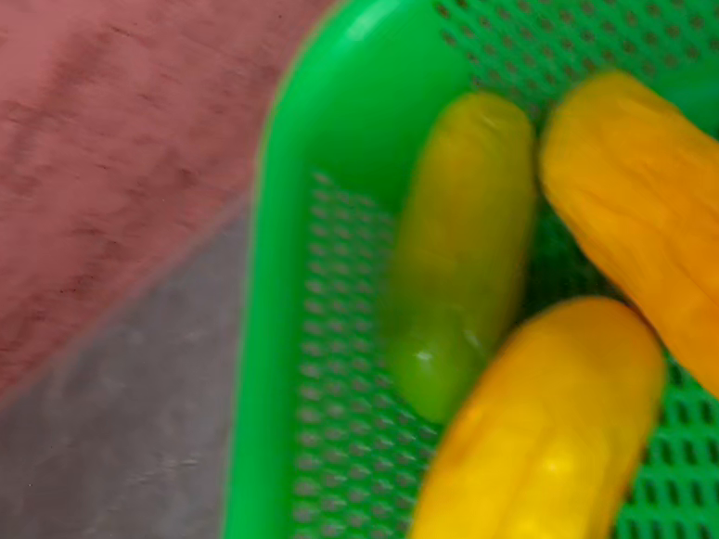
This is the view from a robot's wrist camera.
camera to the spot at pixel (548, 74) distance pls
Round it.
26 centimeters.

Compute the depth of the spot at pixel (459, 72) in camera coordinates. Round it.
26 centimeters.

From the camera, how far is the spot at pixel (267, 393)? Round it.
21 centimeters.

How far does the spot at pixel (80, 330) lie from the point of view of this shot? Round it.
46 centimeters.

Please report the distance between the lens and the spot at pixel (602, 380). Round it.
20 centimeters.

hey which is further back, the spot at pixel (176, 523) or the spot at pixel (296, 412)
The spot at pixel (176, 523).

